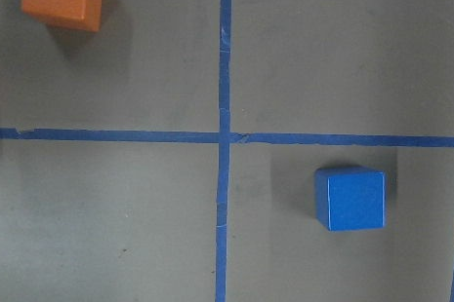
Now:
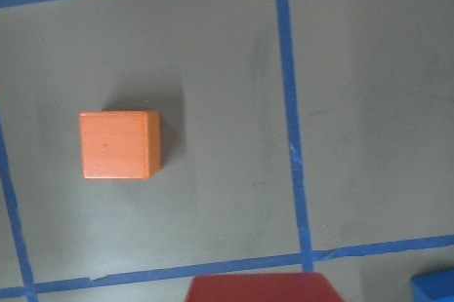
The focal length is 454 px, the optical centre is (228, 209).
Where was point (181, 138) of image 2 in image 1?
[122, 5]
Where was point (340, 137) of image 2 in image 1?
[267, 28]
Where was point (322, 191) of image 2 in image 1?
[245, 76]
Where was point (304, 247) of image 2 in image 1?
[223, 128]
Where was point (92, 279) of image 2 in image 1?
[19, 130]
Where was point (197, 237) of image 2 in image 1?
[125, 103]
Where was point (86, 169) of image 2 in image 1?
[25, 2]
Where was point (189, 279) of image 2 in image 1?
[112, 143]
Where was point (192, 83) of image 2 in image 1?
out of view
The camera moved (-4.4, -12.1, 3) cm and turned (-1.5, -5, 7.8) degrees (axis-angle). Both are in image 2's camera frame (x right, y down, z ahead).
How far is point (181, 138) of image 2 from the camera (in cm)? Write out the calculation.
Match in image 1: (122, 5)
Lens distortion: small
Corrected for the turn = (122, 5) rotated by (1.5, 5, -7.8) degrees = (135, 8)
Shift in y = 8 - 138 = -130 px
Pixels from centre = 8 - 209 = -201 px
Depth = (focal length × move down - pixels from centre × move ahead) / shift = (454 × (-12.1) - (-201) × 3) / (-130) = (-5493.4 - (-603)) / (-130) = -4890.4 / (-130) = 37.6 cm
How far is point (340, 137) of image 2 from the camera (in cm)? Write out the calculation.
Match in image 1: (267, 28)
Lens distortion: small
Corrected for the turn = (267, 28) rotated by (1.5, 5, -7.8) degrees = (281, 6)
Shift in y = 6 - 137 = -131 px
Pixels from centre = 6 - 209 = -203 px
Depth = (focal length × move down - pixels from centre × move ahead) / shift = (454 × (-12.1) - (-203) × 3) / (-131) = (-5493.4 - (-609)) / (-131) = -4884.4 / (-131) = 37.3 cm
